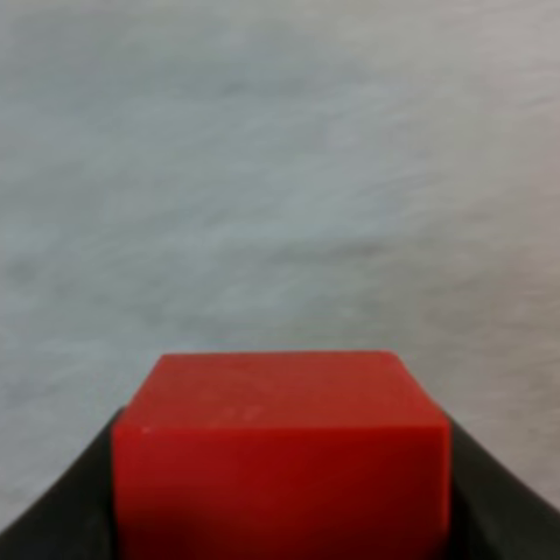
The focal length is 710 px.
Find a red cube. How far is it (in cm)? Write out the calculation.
Location: (293, 455)
Edge pixels: (113, 456), (448, 456)
Span in pixels = 448 - 113 = 335 px
True span ≈ 4.3 cm
Distance = focal length × true span / span in pixels = 710 × 4.3 / 335 = 9.1 cm
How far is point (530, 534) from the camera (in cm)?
8.0
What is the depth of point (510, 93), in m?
0.40
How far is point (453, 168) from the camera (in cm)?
39.3
